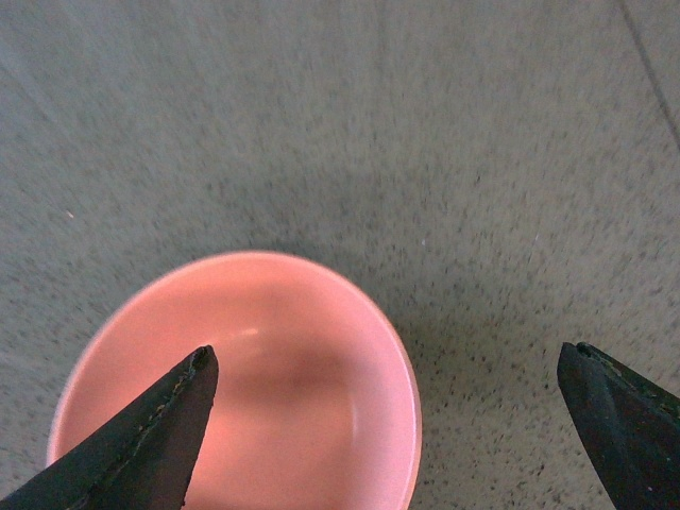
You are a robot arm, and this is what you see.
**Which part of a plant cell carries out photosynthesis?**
Photosynthesis takes place in the chloroplasts.

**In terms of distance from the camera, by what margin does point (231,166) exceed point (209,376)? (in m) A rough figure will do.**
Just about 0.17 m.

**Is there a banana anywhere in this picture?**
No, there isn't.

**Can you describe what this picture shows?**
A round, hollow pink object like a cup or bowl sits on a speckled grey surface, with two black gripper fingers reaching in from the bottom, one of them over its opening.

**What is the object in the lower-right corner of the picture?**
A black gripper finger

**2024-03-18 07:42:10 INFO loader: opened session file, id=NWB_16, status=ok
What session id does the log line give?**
The session id in the log line is NWB_16.

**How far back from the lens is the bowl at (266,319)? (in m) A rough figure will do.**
The bowl at (266,319) sits about 0.20 m away.

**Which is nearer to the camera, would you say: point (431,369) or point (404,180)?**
point (431,369)

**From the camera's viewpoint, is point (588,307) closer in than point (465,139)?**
Yes

